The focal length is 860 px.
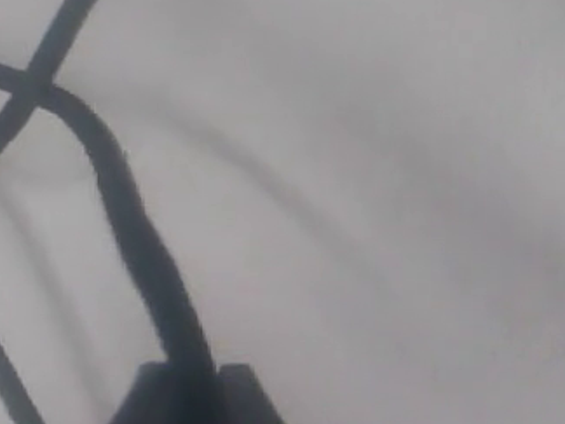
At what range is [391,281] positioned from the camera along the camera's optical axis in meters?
0.25

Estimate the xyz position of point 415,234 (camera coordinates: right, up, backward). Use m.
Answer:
(0.038, -0.007, -0.253)

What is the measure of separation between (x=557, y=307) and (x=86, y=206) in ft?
0.46

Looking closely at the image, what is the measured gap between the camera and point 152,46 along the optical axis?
0.26 metres

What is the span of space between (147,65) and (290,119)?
0.154 ft

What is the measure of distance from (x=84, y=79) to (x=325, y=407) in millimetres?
122

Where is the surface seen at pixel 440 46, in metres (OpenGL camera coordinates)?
(0.046, 0.048, -0.257)

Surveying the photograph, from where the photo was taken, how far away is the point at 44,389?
0.840 feet

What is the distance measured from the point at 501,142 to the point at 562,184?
0.02 m

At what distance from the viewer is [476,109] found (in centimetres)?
25.5

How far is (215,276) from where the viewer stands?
25.5 cm

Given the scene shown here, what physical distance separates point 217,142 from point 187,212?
2.3cm

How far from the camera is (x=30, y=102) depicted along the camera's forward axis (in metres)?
0.26

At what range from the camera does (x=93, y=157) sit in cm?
25.8

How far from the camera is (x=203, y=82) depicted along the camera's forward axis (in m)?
0.26

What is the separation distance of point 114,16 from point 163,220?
0.212 feet

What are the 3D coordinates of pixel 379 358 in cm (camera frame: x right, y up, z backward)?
(2.8, -4.2, -25.2)

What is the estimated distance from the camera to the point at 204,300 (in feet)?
0.84
